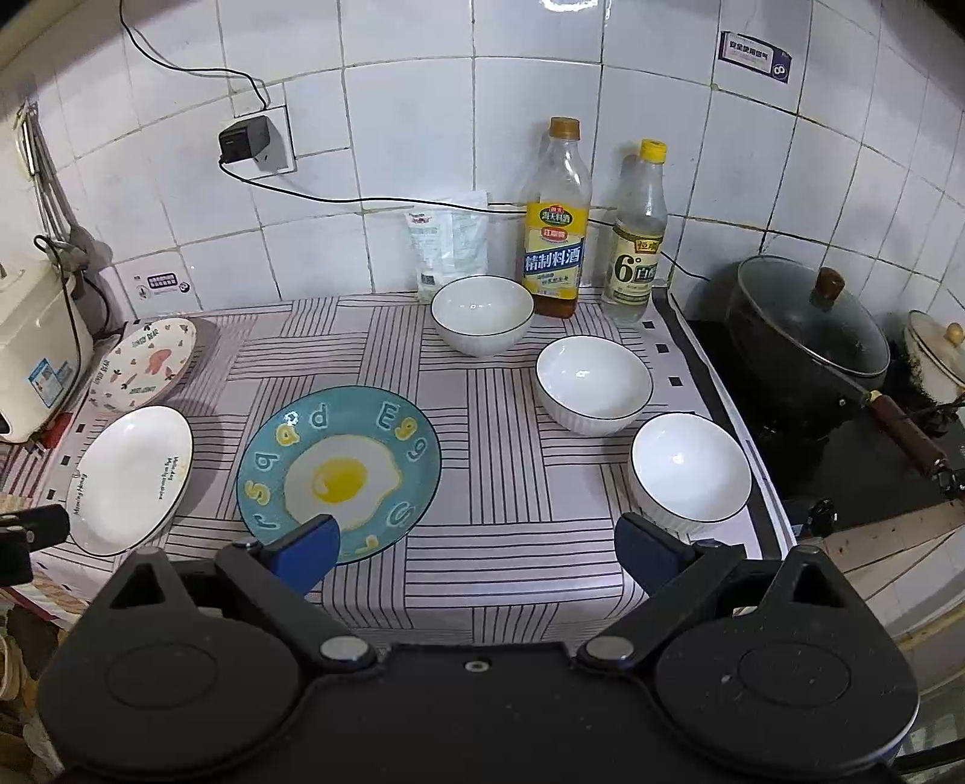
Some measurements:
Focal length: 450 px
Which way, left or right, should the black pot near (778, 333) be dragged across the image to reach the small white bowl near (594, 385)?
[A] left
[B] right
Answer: A
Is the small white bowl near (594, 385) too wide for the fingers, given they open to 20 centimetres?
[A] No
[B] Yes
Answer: A
